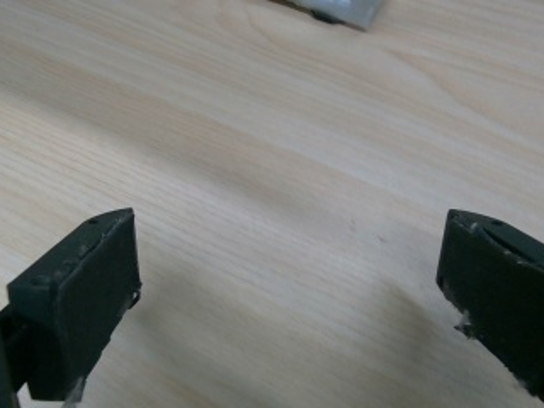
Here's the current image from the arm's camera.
Looking at this photo, what's the depth of the point at (526, 354)? No need to be exact. Tell me briefly.
Answer:
About 0.07 meters from the camera.
How do the point at (189, 186) and the point at (335, 19) compare, which is closer to the camera? Answer in a sentence.
Answer:
The point at (189, 186) is closer.
Estimate the real-world distance between the point at (446, 123) and the point at (189, 186). No need to be exact. Tell me briefly.
Answer:
0.10 meters or so.
distance from camera to the point at (104, 133)? No need to be exact. Tell me briefly.
Answer:
Maybe 0.13 meters.
How far into the scene is the point at (536, 250), counting from the camera? No need to be exact. Tell me briefly.
Answer:
Somewhere near 0.07 meters.
is the point at (328, 286) further away than 0.086 meters from cam
Answer:
yes
Between the point at (104, 133) and the point at (536, 250), what's the distance? No need to be exact. Tell me briefly.
Answer:
~0.13 meters
